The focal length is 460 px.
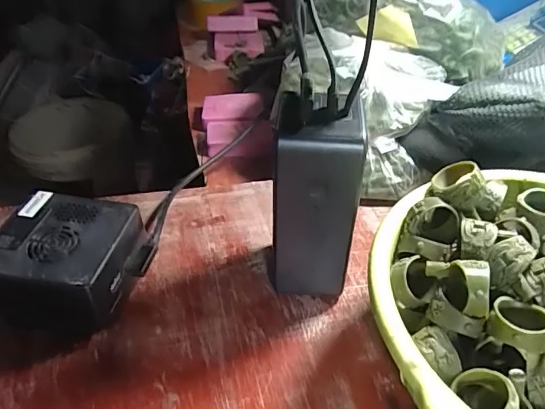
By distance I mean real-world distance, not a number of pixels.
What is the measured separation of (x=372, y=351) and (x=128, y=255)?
16.9 cm

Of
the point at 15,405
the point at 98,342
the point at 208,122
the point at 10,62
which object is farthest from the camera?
the point at 10,62

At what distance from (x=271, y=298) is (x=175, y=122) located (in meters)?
1.287

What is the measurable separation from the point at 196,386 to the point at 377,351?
0.111 meters

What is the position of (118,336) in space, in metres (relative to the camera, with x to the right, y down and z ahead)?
(-0.097, 0.083, 0.294)

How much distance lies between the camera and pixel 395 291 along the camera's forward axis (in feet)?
0.777

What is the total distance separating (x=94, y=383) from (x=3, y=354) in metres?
0.063

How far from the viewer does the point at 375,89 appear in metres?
0.364

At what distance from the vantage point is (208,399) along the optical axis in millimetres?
262

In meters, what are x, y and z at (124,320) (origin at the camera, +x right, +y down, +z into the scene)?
(-0.096, 0.075, 0.303)

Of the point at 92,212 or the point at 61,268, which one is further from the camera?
the point at 92,212

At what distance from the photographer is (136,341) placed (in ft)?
0.955

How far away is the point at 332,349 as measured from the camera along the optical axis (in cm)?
28.5

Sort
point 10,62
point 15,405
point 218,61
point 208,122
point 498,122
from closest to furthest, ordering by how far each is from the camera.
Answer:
1. point 15,405
2. point 498,122
3. point 208,122
4. point 218,61
5. point 10,62

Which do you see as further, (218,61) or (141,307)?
(218,61)

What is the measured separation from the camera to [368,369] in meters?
0.277

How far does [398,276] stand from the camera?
9.36 inches

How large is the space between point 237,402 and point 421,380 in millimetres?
118

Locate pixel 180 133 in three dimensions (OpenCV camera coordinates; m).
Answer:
(-0.307, -0.238, 1.552)

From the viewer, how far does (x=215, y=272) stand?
33.4cm

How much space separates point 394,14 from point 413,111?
0.309ft

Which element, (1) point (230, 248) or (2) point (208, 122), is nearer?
(1) point (230, 248)

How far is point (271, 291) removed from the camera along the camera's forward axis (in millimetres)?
318
